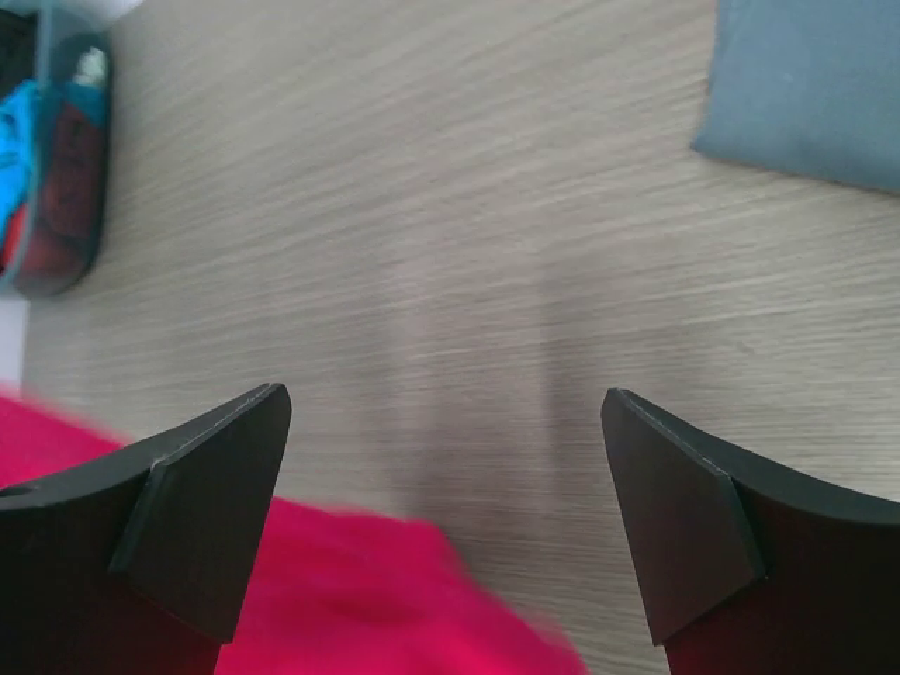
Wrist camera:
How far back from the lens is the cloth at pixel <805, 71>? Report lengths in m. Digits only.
0.226
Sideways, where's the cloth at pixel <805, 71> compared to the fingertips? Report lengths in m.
right 0.149
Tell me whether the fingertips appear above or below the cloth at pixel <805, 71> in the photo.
below
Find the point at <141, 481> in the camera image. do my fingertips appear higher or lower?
higher
